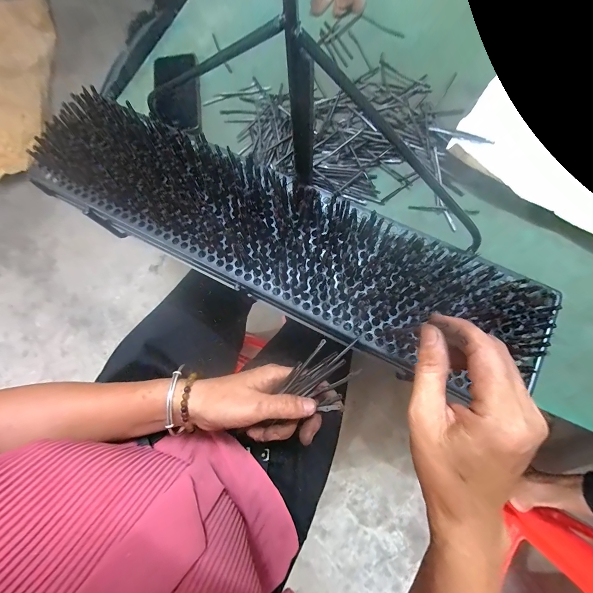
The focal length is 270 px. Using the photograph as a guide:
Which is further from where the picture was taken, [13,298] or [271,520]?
[13,298]

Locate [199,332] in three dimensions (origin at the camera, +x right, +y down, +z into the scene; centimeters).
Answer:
(-16.6, 6.1, 46.7)

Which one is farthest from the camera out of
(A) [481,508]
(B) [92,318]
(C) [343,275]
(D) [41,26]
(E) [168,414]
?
(D) [41,26]

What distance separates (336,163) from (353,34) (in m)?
0.28

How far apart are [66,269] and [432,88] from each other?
1.32m

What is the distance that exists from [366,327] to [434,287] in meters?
0.08

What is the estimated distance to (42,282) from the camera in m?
1.11

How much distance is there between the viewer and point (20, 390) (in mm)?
271

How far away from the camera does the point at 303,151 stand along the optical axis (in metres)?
0.27

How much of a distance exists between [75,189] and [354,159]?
0.38 metres

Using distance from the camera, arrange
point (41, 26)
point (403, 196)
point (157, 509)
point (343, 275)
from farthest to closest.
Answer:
point (41, 26) > point (403, 196) > point (343, 275) > point (157, 509)

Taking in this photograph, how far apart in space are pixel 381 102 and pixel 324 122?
97mm

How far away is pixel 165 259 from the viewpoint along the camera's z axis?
107.3 cm

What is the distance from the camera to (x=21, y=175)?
3.579ft

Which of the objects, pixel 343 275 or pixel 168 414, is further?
pixel 343 275

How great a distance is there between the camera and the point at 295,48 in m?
0.20

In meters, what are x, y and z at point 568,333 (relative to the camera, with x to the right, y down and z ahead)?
(0.346, 0.047, 0.349)

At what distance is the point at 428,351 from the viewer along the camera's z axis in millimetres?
186

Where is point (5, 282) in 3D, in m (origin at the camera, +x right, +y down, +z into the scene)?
(-1.222, -0.057, 1.150)

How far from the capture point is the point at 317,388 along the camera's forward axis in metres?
0.27

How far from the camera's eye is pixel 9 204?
1.20m

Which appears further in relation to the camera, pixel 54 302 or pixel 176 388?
pixel 54 302

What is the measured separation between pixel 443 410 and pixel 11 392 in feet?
1.26
